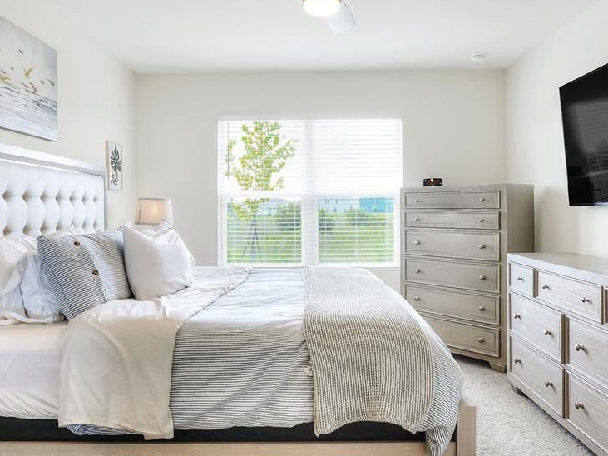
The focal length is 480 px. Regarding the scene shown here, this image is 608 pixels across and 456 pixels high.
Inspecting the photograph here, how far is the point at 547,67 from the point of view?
3.67 metres

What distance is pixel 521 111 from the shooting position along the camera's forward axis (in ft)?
13.6

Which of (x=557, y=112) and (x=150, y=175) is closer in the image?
(x=557, y=112)

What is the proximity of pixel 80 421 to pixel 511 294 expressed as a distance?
103 inches

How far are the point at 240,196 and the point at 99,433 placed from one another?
3056mm

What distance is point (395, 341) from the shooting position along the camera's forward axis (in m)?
1.71

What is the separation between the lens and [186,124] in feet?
14.8

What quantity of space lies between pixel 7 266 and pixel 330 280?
1.61 m

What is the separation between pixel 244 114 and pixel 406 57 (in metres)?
1.53

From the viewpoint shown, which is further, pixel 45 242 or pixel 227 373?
pixel 45 242

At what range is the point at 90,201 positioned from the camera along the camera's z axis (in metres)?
3.24

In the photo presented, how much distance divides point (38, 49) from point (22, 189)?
921 millimetres

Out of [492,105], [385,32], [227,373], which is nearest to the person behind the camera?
[227,373]

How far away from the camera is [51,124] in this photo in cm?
291

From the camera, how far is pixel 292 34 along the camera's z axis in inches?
136

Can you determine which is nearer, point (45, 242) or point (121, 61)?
point (45, 242)

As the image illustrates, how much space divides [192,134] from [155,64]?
69 cm

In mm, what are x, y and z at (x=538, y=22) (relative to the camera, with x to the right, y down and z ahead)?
(1621, -1418, 3342)

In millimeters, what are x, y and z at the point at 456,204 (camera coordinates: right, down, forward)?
(1205, -187, 3801)

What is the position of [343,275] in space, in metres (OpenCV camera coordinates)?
(0.24, 0.29, 2.96)

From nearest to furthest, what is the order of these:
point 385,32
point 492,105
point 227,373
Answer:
1. point 227,373
2. point 385,32
3. point 492,105

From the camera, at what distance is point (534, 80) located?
12.8 ft

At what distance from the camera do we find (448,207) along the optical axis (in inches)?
151
